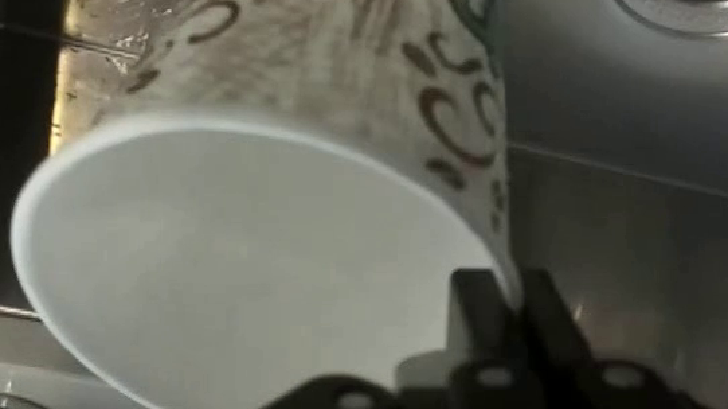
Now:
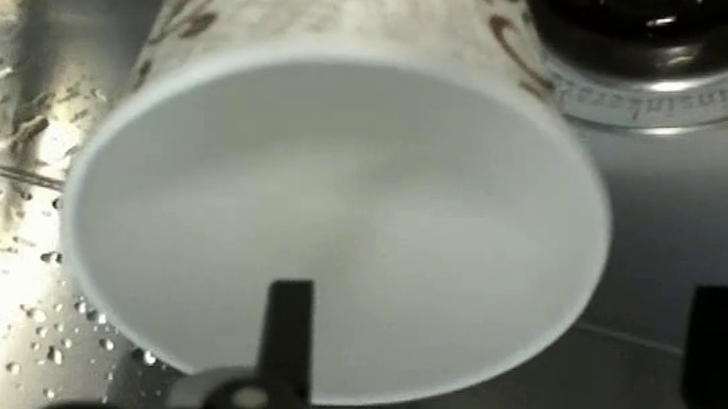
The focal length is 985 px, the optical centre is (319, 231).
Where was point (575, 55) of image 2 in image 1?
out of view
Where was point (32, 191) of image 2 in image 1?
hidden
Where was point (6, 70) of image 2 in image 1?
hidden
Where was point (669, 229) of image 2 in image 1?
out of view
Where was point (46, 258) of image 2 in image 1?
hidden
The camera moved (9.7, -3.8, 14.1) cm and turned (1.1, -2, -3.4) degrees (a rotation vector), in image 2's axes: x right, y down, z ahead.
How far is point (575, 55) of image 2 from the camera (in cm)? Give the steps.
Same point in image 1: out of view, so can't triangulate
Estimated depth: about 27.3 cm
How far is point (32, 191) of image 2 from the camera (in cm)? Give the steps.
Same point in image 1: hidden, so can't triangulate
Estimated depth: about 31.3 cm
